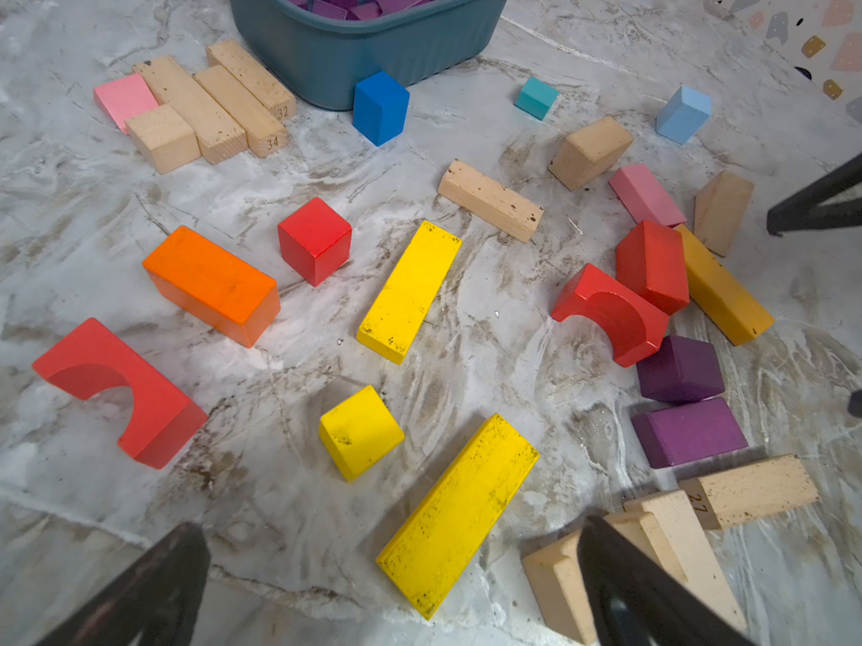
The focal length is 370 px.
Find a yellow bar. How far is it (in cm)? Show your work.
Position in the image: (434, 545)
Edge pixels: (401, 591), (516, 431)
Size in the image = √((516 − 401)² + (591 − 431)²) = 197 px
True size ≈ 8.6 cm
Distance = focal length × true size / size in the image = 370 × 8.6 / 197 = 16.2 cm
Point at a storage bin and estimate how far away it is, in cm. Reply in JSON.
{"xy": [316, 52], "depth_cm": 24.1}
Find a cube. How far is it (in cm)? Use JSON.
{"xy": [316, 231], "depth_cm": 20.0}
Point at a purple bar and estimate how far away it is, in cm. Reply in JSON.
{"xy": [688, 433], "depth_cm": 20.8}
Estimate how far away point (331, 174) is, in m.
0.258
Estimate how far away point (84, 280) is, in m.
0.195
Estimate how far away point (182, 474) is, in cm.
16.6
